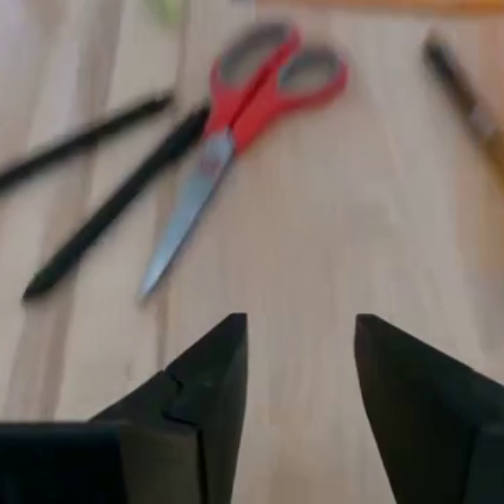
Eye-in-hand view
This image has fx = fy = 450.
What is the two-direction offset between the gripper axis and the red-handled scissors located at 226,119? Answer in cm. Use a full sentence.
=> To line the gripper up with the red-handled scissors located at 226,119 in its own frame, it should move 2.8 cm left and 3.8 cm up.
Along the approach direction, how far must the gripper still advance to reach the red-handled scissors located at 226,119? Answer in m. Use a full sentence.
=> Depth-wise, along the approach, the red-handled scissors located at 226,119 lies in front of the fingers by 0.163 m.
